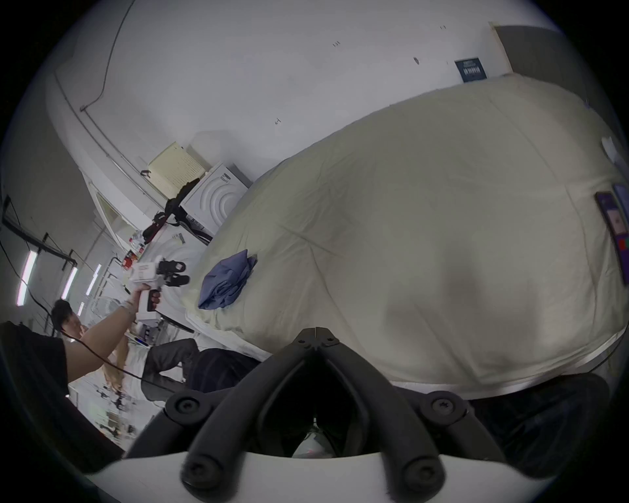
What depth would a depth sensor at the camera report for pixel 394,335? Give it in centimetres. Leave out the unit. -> 19.6
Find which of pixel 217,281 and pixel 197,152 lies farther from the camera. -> pixel 197,152
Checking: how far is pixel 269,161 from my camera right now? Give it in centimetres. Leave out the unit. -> 139.3
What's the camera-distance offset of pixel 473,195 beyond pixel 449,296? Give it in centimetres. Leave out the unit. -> 3.9
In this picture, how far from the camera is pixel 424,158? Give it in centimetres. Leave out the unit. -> 33.3
